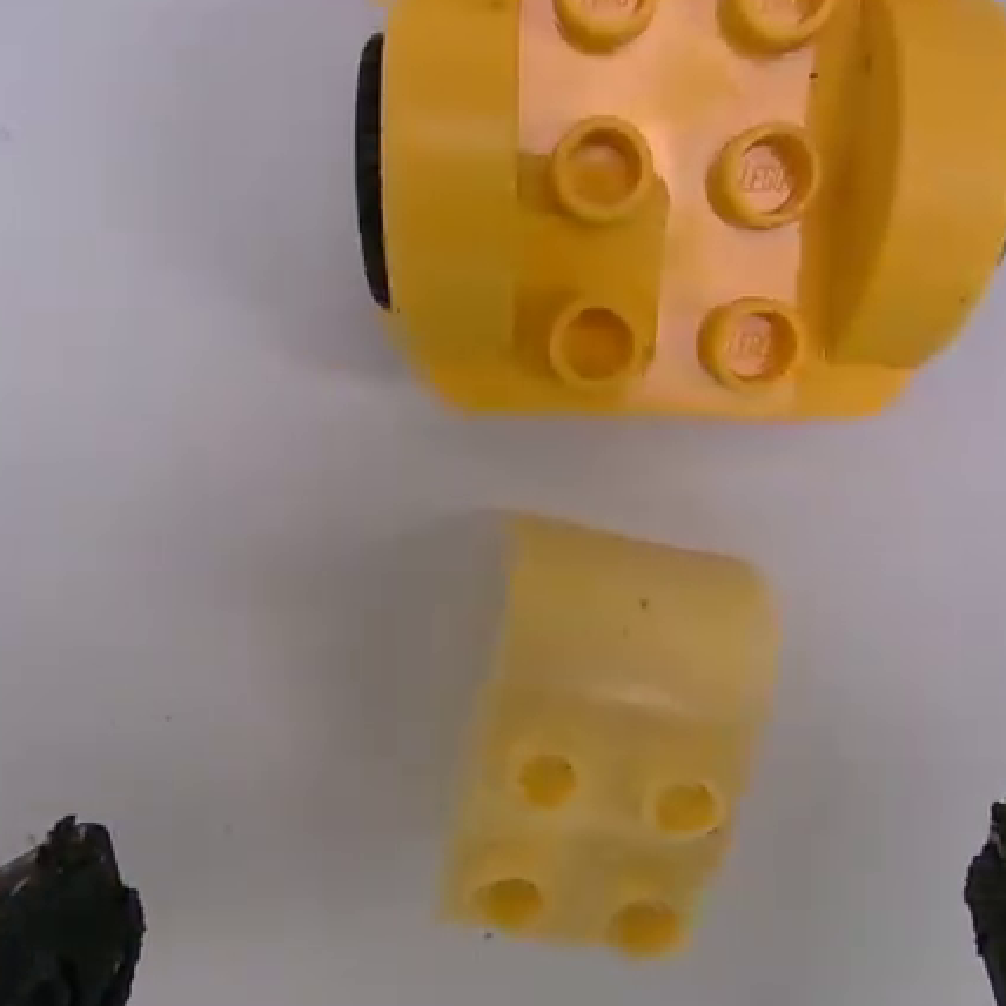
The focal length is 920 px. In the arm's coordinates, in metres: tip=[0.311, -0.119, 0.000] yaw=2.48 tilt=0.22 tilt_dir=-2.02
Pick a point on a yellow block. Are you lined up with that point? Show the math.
Yellow block: at (614, 732)
Going straight down, the gripper lands at: (538, 829)
Offset right in the picture ~ 0.009 m
Offset up in the picture ~ 0.012 m
Picture right, in the arm's axes = (cos(yaw), sin(yaw)) = (cos(2.48), sin(2.48)) = (-0.789, 0.614)
Picture up, in the arm's axes = (-sin(yaw), cos(yaw)) = (-0.614, -0.789)
Move = offset right * picture right + offset up * picture up = 0.009 * (-0.789, 0.614) + 0.012 * (-0.614, -0.789) = (-0.014, -0.004) m
New position = tip + move = (0.311, -0.119) + (-0.014, -0.004) = (0.297, -0.123) m
Length of the move = sqrt((-0.014)**2 + (-0.004)**2) = 0.015 m
Lined up (within 0.02 m)? 0.015 < 0.02, so yes
